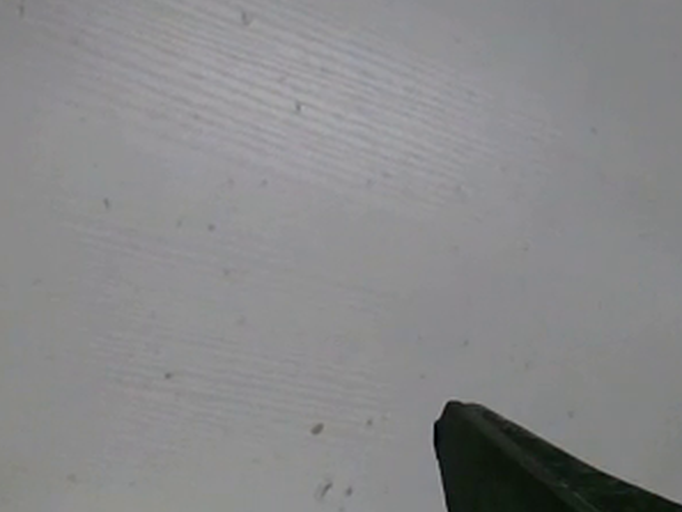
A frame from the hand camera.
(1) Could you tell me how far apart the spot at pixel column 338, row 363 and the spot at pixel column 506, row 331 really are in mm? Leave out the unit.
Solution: 83
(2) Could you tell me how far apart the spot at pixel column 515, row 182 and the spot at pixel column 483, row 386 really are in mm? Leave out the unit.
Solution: 92
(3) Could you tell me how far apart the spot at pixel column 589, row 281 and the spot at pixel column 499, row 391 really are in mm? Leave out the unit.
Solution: 67
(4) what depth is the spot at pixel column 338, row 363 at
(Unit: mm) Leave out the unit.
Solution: 388
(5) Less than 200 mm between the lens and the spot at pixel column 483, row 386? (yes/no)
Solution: No
